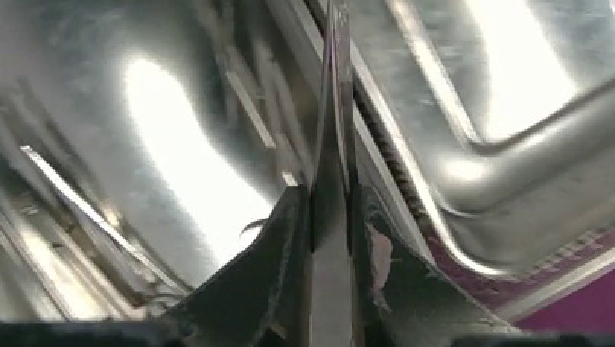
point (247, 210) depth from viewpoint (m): 0.294
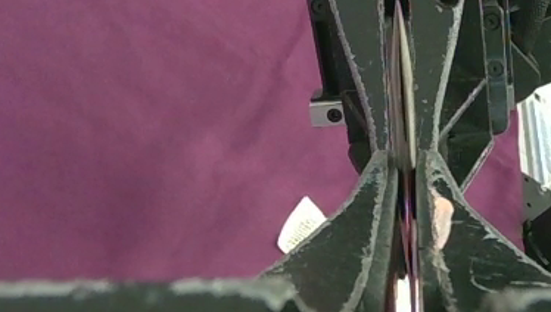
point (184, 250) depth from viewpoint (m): 0.433
